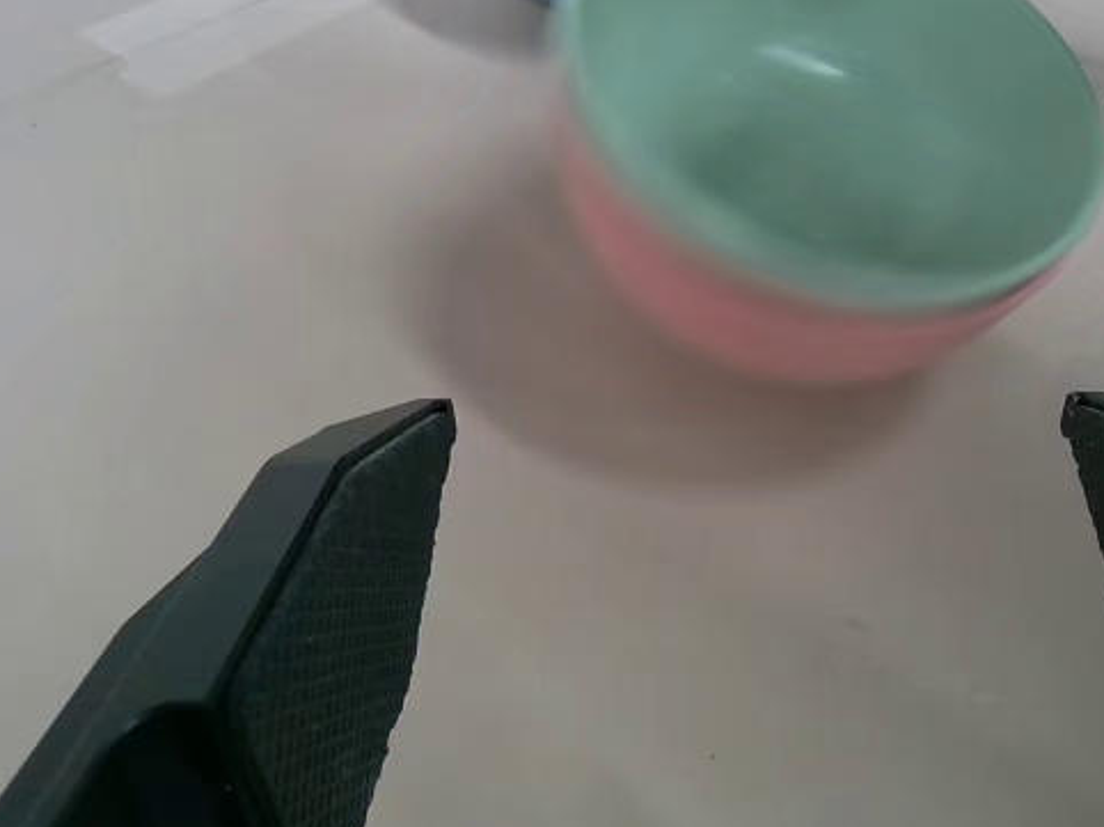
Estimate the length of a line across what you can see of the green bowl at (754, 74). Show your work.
Real span: about 13.8 cm
Edge pixels: (560, 6), (1100, 196)
Apparent span = sqrt((1100 - 560)^2 + (196 - 6)^2) = 572 px
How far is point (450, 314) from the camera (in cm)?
24.3
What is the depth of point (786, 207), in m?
0.270
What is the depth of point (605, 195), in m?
0.196
